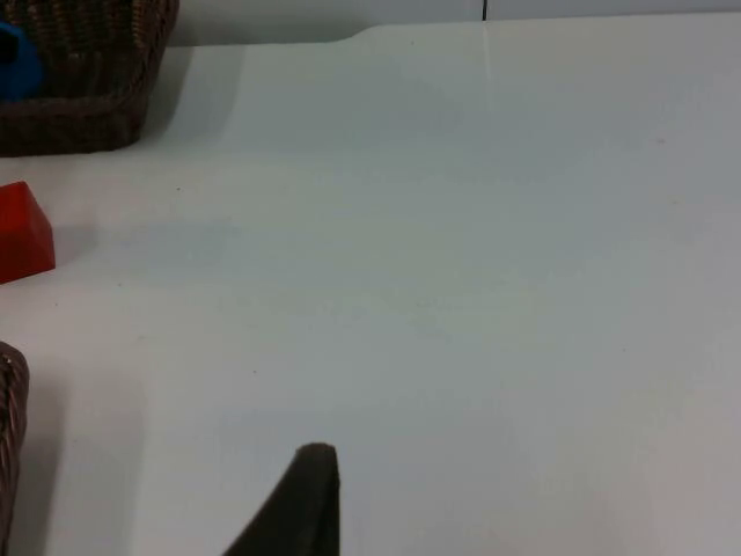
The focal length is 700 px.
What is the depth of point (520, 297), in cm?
49.6
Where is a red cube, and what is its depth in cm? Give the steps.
Position in the image: (20, 231)
Endpoints: (27, 184), (27, 276)
Span in pixels = 276 - 184 = 92 px
Actual span ~ 6.8 cm
Distance from the camera = focal length * actual span / span in pixels = 700 * 6.8 / 92 = 51.7 cm
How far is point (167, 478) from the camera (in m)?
0.42
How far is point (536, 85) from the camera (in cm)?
65.4
